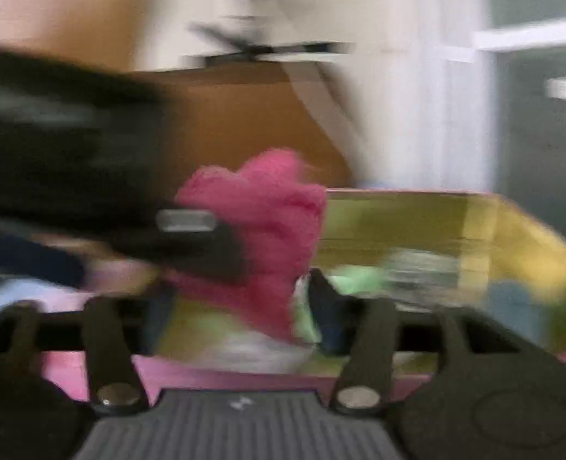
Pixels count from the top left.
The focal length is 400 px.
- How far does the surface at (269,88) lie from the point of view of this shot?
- 53 centimetres
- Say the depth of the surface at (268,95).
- 53 centimetres
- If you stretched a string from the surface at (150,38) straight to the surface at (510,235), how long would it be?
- 51 centimetres
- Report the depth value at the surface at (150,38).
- 50 centimetres
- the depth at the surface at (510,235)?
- 34 centimetres
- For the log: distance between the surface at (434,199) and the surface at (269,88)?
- 27 centimetres
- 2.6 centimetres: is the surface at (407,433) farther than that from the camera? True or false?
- true
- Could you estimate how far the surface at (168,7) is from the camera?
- 49 centimetres
